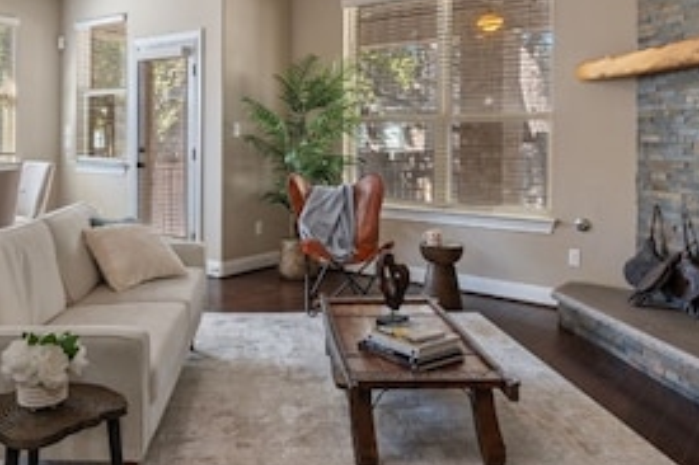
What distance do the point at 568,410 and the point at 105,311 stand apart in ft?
6.99

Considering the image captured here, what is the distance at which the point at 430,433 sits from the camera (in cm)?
282

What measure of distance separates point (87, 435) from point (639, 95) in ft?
13.4

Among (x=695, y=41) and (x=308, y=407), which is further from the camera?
(x=695, y=41)

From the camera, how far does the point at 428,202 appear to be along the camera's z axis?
556 cm

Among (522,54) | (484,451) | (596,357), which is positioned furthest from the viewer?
(522,54)

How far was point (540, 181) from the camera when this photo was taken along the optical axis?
16.5ft

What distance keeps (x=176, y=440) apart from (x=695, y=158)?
3355 millimetres

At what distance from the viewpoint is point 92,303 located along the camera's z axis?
2.89 m

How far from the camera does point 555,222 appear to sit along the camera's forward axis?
4913 mm

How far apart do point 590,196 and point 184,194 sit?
11.1 ft

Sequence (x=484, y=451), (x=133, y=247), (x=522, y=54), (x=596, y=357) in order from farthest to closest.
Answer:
(x=522, y=54) → (x=596, y=357) → (x=133, y=247) → (x=484, y=451)

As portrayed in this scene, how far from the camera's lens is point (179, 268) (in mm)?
3369

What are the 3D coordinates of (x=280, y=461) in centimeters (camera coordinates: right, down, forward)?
(-28, 84, 250)

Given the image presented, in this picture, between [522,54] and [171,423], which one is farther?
[522,54]

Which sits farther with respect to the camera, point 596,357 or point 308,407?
point 596,357

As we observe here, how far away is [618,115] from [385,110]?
6.20ft

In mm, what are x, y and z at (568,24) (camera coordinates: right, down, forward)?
(1591, -1575, 4700)

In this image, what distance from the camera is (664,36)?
13.7ft

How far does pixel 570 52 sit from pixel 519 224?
53.2 inches

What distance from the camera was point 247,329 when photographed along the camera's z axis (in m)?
4.06

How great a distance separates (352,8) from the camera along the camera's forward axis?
222 inches

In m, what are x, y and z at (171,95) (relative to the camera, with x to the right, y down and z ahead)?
(-1.70, -1.31, 5.63)
